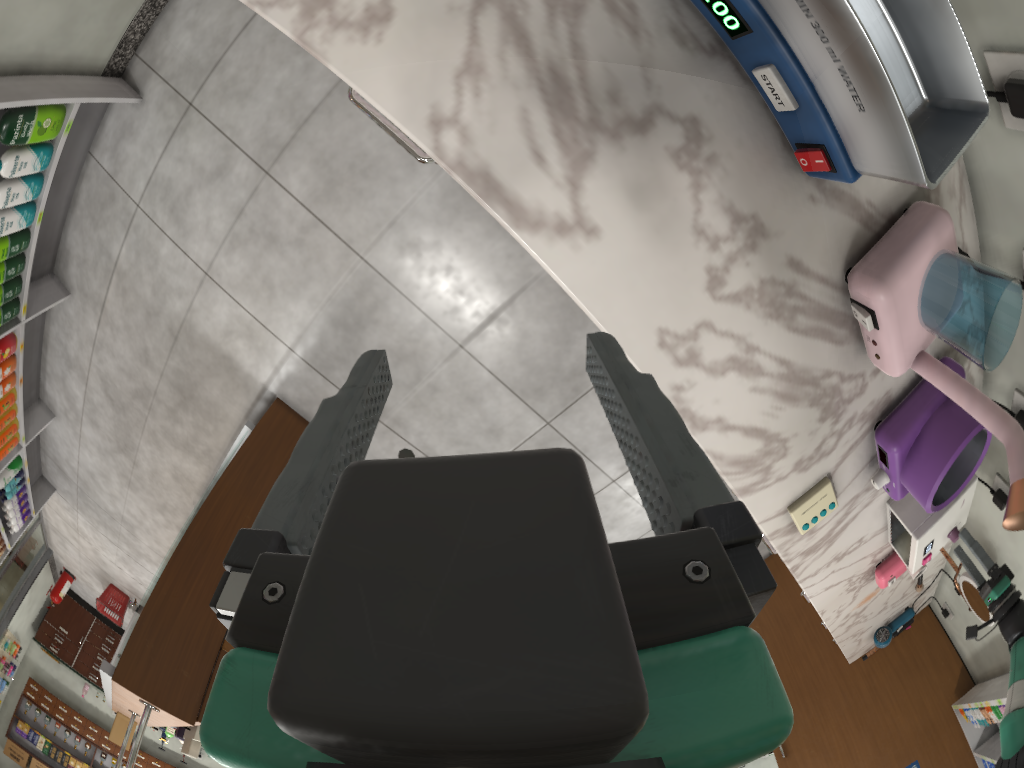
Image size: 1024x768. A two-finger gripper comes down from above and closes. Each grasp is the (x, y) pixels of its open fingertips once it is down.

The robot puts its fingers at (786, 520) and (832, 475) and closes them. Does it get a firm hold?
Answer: Yes

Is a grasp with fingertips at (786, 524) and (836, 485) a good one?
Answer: Yes

